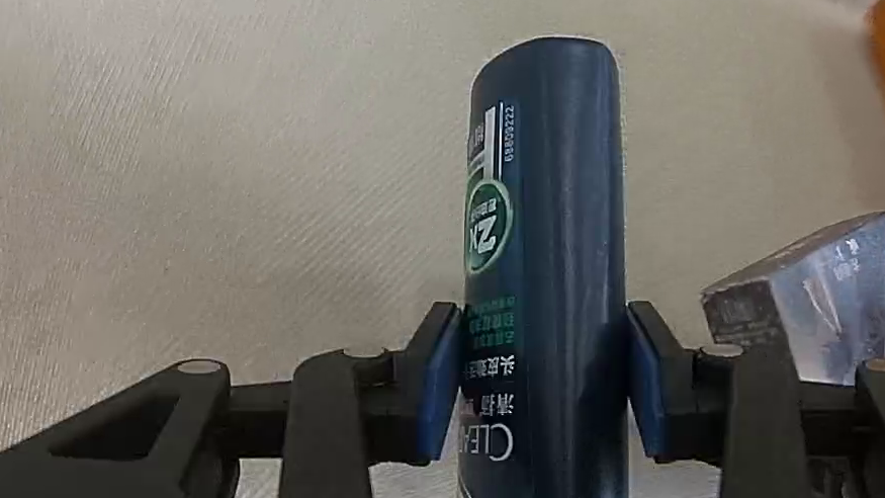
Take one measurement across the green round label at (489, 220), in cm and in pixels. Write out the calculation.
True size ≈ 1.6 cm
Opposite edges: (488, 267), (490, 179)
Size in pixels = √((490 − 488)² + (267 − 179)²) = 88 px
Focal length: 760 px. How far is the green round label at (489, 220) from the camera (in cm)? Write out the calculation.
Distance from the camera = focal length × true size ÷ size in pixels = 760 × 1.6 ÷ 88 = 13.8 cm
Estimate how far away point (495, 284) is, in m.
0.132
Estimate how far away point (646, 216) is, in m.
0.304
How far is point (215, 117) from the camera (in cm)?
25.9
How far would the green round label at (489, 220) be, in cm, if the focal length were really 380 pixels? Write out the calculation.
Distance from the camera = focal length × true size ÷ size in pixels = 380 × 1.6 ÷ 88 = 6.9 cm
